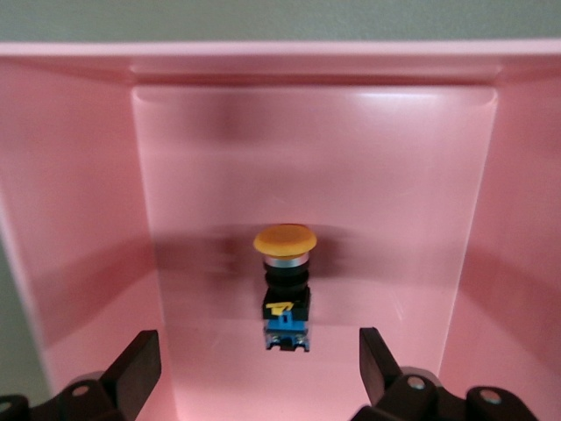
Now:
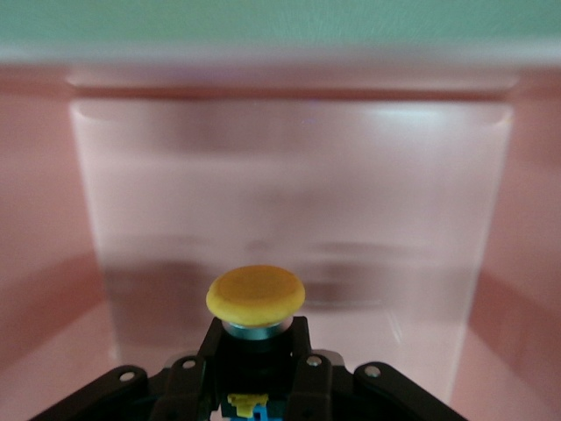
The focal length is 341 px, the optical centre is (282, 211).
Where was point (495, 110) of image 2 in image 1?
[486, 92]
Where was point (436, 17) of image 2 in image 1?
[439, 17]
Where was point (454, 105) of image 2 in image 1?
[453, 89]
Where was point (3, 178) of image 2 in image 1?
[92, 147]
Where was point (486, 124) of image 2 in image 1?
[479, 104]
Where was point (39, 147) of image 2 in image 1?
[113, 124]
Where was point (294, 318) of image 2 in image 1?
on the gripper
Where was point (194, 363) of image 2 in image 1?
on the gripper
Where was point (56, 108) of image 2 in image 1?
[124, 92]
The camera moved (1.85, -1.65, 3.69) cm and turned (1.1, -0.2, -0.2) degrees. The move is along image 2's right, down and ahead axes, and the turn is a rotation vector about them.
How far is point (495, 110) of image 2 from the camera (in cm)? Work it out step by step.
In image 1: (486, 92)
Lens distortion: small
Without the rotation = (486, 92) rotated by (-1.1, 0.2, 0.2) degrees = (487, 100)
Disparity in y = 100 - 110 = -10 px
Pixels from centre = 100 - 211 = -111 px
Depth = (focal length × move down - pixels from centre × move ahead) / disparity = (341 × (-1.65) - (-111) × 3.69) / (-10) = (-562.65 - (-409.59)) / (-10) = -153.06 / (-10) = 15.3 cm
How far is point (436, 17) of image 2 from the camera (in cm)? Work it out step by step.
In image 1: (439, 17)
Lens distortion: small
Without the rotation = (439, 17) rotated by (-1.1, 0.2, 0.2) degrees = (439, 26)
Disparity in y = 26 - 17 = 9 px, too small to triangulate
Estimated depth ≈ 14.4 cm
